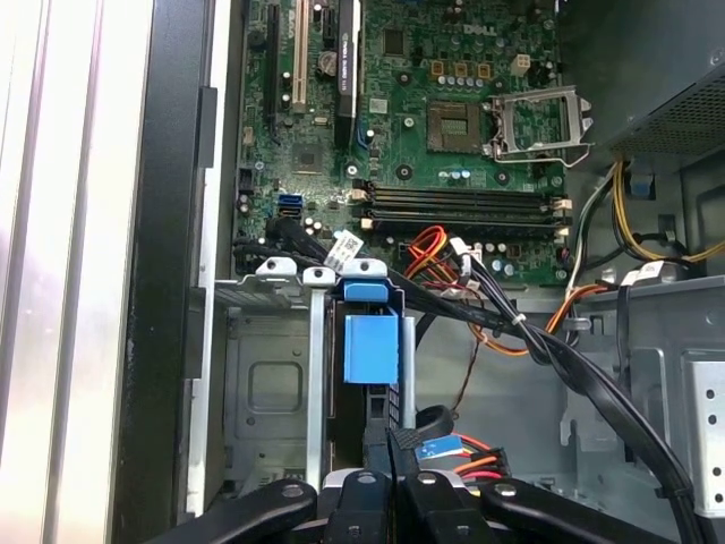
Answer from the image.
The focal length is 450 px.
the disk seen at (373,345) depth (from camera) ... 17.4 cm
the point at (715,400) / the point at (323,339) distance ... 16.0 cm
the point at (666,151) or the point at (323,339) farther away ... the point at (666,151)
